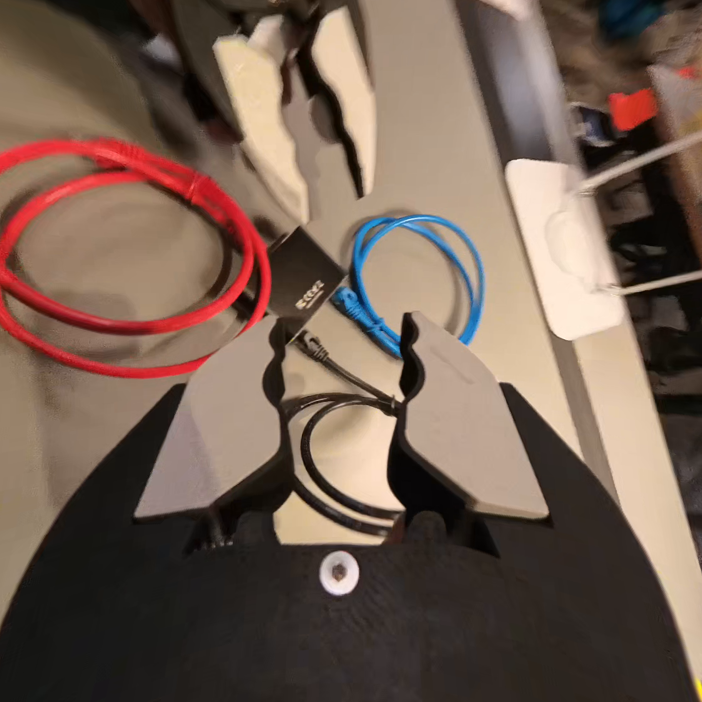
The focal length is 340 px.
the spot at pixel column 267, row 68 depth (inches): 6
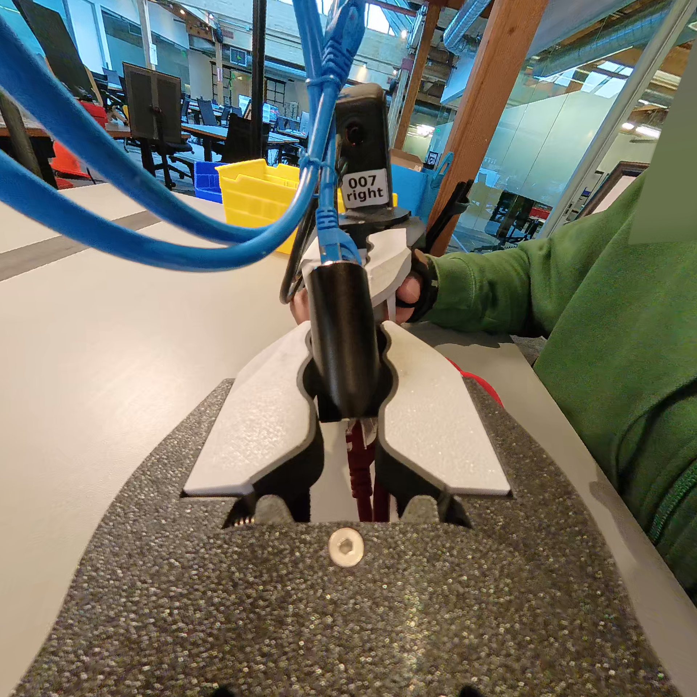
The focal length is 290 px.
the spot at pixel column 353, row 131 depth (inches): 8
